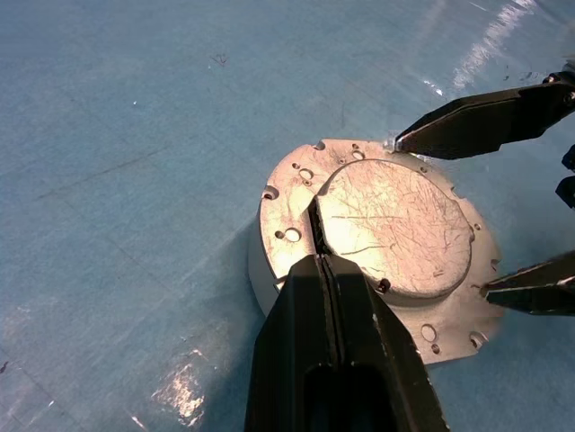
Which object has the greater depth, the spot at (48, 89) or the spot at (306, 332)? the spot at (48, 89)
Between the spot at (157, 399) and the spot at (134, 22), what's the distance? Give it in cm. approx. 20.0 cm
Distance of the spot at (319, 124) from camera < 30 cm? yes
